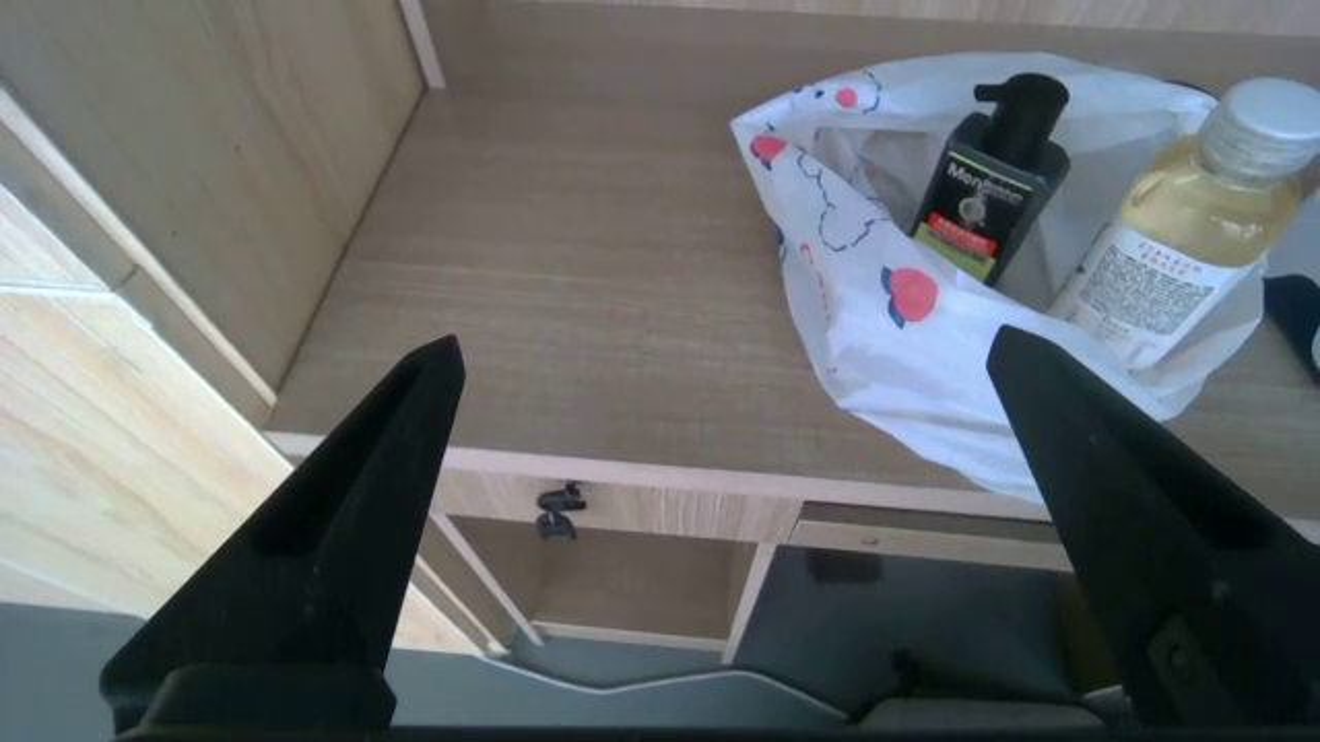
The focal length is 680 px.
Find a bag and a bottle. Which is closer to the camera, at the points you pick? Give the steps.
Bag: pixel (900, 320), depth ~ 32.0 cm
Bottle: pixel (1207, 209), depth ~ 28.5 cm
Comparison: 28.5 < 32.0
Answer: bottle
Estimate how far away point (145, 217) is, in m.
0.29
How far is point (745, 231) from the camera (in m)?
0.47
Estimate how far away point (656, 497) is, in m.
0.45
